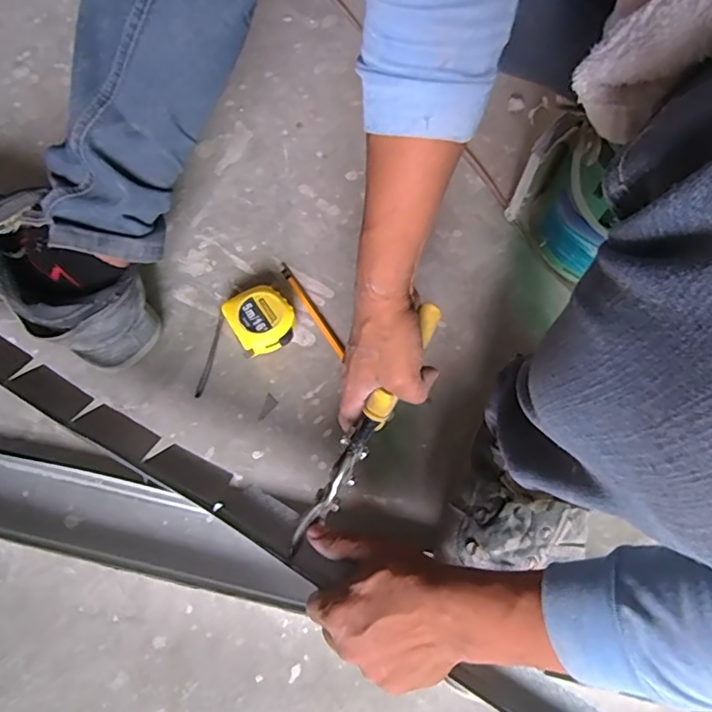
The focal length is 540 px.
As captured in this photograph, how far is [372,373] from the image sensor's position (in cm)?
43.0

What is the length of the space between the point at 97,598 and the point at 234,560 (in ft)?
0.413

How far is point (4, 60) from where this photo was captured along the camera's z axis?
74.4 cm

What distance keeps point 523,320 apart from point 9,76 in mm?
757

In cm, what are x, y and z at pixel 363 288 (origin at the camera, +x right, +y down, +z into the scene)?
(0.6, -5.3, 42.1)

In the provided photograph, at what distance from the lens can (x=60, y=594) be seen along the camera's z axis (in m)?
0.499

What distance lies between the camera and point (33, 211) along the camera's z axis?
49.8 cm

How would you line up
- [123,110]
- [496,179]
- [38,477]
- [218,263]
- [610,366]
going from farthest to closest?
[496,179] → [218,263] → [38,477] → [123,110] → [610,366]

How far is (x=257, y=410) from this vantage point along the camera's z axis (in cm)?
57.6

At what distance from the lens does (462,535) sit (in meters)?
0.474

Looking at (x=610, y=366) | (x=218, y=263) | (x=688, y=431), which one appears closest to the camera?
(x=688, y=431)

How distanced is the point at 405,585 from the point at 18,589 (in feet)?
1.219

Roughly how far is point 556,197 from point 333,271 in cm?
27.0

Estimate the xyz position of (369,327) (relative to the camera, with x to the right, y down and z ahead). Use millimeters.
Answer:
(11, -23, 425)

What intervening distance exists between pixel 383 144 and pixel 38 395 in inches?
15.49

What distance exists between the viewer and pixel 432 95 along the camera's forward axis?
34.8 cm

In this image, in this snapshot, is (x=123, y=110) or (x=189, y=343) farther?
(x=189, y=343)

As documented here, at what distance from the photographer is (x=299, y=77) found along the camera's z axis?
2.500 feet

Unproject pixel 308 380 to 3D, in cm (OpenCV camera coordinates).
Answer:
(-5.2, 2.7, 59.1)

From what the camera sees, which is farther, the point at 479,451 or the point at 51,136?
the point at 51,136

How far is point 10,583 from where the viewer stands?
503 millimetres

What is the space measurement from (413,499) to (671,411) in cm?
43.0

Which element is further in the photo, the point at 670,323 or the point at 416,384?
the point at 416,384
